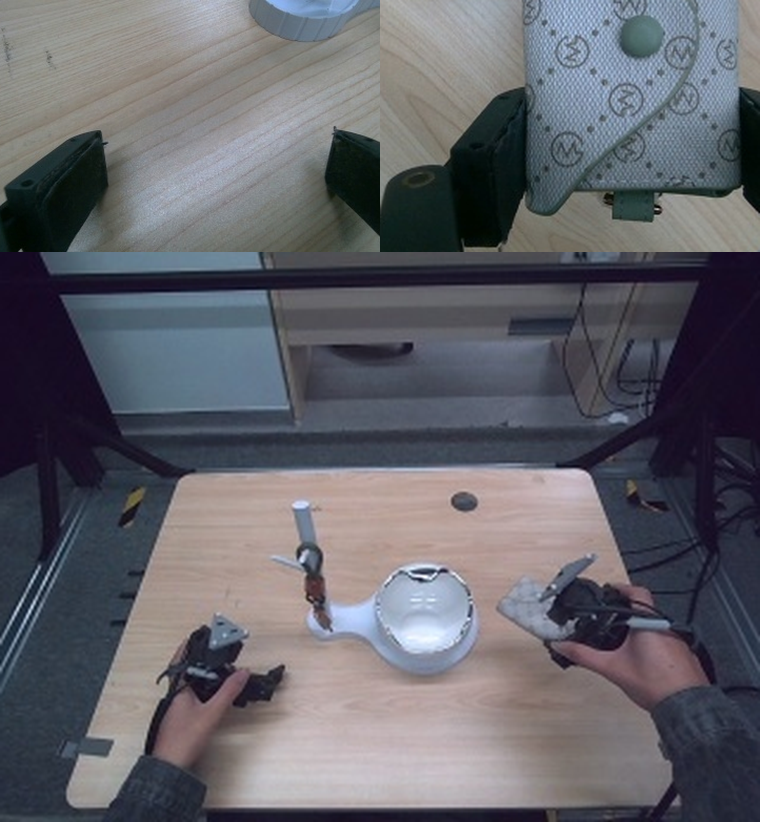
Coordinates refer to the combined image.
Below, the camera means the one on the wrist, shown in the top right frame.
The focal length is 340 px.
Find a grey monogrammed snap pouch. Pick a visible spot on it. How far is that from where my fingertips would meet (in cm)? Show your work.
Where the fingertips would meet: at (630, 108), depth ~ 11.2 cm
Grey monogrammed snap pouch: at (628, 49), depth ~ 8.2 cm
Ahead = object depth - fingertip depth = 8.2 - 11.2 = -3.0 cm
Right of the fingertips ~ -0.3 cm
Down from the fingertips ~ -1.6 cm
Distance = sqrt(ahead**2 + right**2 + down**2) = sqrt((-3.0)**2 + (-0.3)**2 + (-1.6)**2) = 3.4 cm
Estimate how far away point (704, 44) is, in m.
0.084
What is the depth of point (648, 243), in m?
0.207
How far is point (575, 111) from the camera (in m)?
0.084
